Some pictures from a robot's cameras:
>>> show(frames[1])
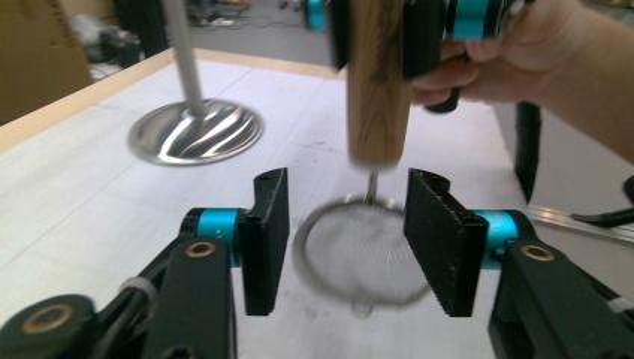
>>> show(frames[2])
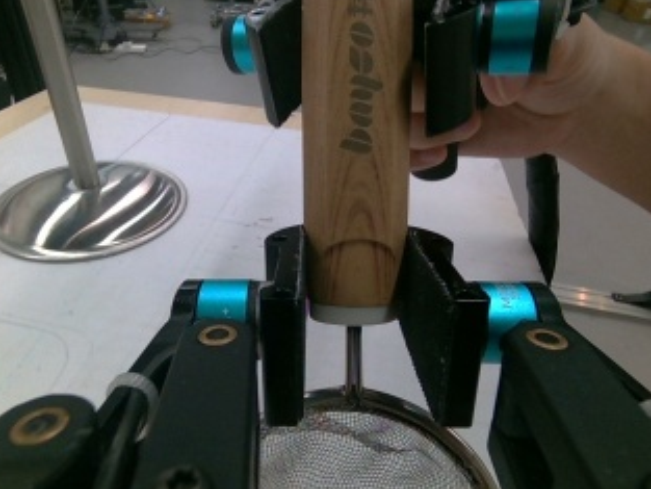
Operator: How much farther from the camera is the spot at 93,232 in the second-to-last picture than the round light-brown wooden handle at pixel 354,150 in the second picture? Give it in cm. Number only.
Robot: 15.6
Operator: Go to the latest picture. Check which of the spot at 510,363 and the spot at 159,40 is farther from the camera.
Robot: spot at 159,40
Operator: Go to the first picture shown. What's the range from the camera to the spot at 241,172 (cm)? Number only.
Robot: 32.0
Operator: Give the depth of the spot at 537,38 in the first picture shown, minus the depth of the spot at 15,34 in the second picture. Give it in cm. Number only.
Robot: -93.0
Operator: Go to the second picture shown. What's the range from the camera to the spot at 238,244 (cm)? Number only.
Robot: 33.4
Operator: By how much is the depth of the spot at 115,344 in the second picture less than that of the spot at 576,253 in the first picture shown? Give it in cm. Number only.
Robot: 86.4
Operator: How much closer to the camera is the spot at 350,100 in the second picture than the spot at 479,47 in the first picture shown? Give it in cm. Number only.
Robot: 7.6
